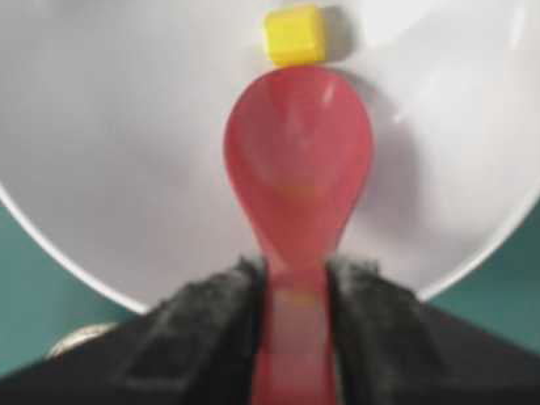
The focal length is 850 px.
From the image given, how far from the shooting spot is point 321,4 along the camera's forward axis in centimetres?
24.0

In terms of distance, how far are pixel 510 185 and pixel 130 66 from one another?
11.3 centimetres

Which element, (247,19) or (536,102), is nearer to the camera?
(536,102)

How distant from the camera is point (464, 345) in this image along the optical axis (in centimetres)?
9.8

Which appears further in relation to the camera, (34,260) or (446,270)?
(34,260)

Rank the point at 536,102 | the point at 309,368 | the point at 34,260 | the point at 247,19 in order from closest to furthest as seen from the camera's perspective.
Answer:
the point at 309,368, the point at 536,102, the point at 247,19, the point at 34,260

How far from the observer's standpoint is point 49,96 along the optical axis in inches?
8.86

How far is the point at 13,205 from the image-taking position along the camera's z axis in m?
0.211

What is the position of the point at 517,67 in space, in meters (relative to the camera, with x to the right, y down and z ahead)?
(0.057, -0.031, 0.197)

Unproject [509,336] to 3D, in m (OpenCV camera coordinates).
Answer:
(0.072, 0.040, 0.251)

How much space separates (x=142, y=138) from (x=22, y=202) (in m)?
0.042

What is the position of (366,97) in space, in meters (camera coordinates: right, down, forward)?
(0.027, -0.029, 0.240)

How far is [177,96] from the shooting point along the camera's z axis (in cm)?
24.8

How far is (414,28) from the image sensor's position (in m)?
0.232

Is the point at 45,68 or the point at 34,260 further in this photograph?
the point at 34,260

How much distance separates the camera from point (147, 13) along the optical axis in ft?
0.798

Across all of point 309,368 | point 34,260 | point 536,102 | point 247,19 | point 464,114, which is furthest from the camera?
point 34,260

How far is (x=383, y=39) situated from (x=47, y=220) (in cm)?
10.2

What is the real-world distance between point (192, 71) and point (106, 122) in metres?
0.030

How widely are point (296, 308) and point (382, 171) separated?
0.084 m

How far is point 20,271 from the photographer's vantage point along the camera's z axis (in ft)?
0.955

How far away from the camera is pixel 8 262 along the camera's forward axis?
291 mm
